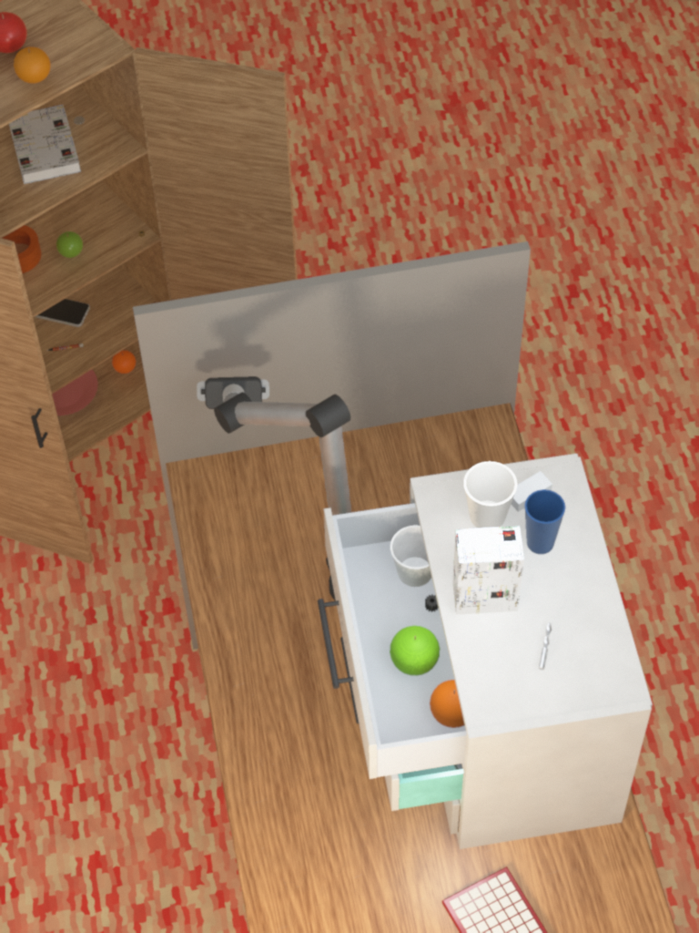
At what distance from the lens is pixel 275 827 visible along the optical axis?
326.7cm

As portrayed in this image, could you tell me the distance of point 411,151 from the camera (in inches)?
206.33

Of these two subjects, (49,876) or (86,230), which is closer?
(49,876)

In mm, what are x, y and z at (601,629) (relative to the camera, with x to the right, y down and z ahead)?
(406, 262, 2983)

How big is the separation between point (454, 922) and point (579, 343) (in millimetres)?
2060

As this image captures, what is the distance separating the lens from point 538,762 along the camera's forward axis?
117.84 inches

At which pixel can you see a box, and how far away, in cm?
[487, 569], 289.0 cm

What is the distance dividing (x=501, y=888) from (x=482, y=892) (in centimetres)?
3.4

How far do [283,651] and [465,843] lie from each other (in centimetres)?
51.1

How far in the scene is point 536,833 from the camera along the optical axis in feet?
10.623

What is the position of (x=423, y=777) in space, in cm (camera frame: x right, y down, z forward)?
(12.2, 51.1, 303.8)

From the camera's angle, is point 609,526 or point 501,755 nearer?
point 501,755

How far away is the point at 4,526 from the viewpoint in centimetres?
448.3

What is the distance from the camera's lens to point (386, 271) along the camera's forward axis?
11.054ft

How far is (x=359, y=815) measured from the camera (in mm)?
3277

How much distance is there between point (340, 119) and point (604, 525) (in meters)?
1.532

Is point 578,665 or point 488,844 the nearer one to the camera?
point 578,665

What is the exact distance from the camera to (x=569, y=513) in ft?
10.200
